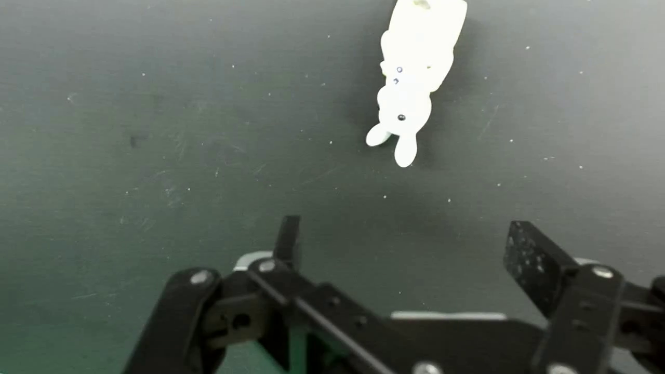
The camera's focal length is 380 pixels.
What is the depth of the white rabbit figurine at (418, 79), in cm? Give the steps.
True size ~ 3.7 cm
Endpoints: (381, 69), (440, 85)
Size in pixels = sqrt((440 - 381)**2 + (85 - 69)**2) = 61 px
Depth = focal length * true size / size in pixels = 380 * 3.7 / 61 = 23.0 cm
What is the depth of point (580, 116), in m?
0.244
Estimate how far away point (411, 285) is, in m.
0.320
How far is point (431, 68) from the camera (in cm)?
21.2
